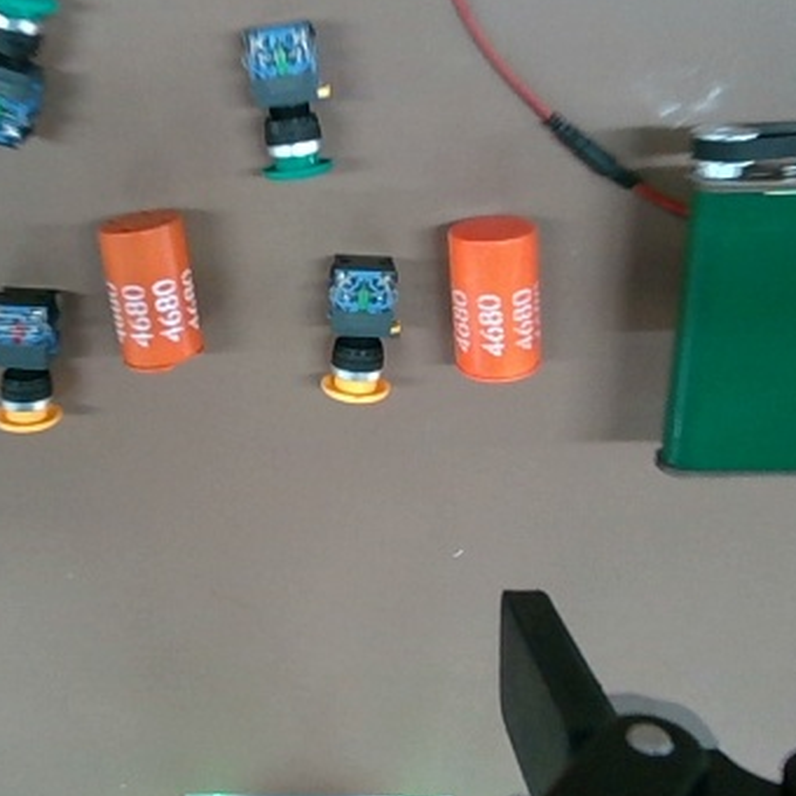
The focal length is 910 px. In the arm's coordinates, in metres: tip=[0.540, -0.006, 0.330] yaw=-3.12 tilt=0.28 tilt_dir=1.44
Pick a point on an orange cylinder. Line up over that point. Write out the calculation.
Orange cylinder: at (143, 249)
Where the gripper would land: (300, 167)
Error right in the image ~ -0.082 m
Error up in the image ~ -0.040 m
Image right, in the arm's axes = (cos(yaw), sin(yaw)) = (cos(-3.12), sin(-3.12)) = (-1.000, -0.022)
Image up, in the arm's axes = (-sin(yaw), cos(yaw)) = (0.022, -1.000)
Move = error right * image right + error up * image up = -0.082 * (-1.000, -0.022) + (-0.040) * (0.022, -1.000) = (0.081, 0.042) m
Target = tip + move = (0.540, -0.006) + (0.081, 0.042) = (0.621, 0.036) m
Distance to move = sqrt(0.081**2 + 0.042**2) = 0.091 m
Lined up before moving (within 0.02 m)? 0.091 >= 0.02, so no
